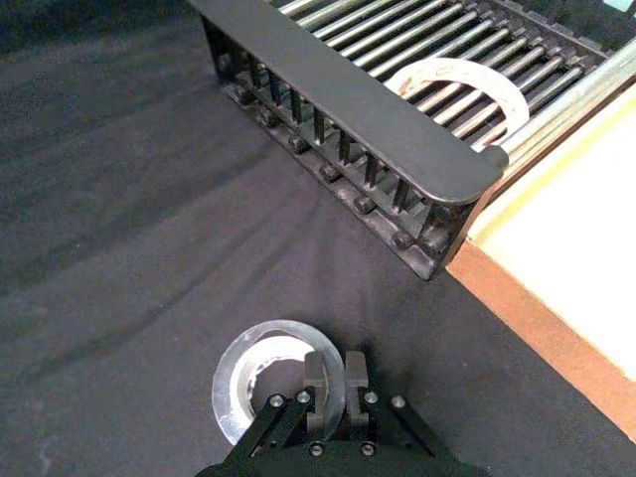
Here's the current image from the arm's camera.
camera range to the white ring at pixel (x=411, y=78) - 275 millimetres.
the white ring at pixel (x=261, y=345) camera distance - 188 millimetres.
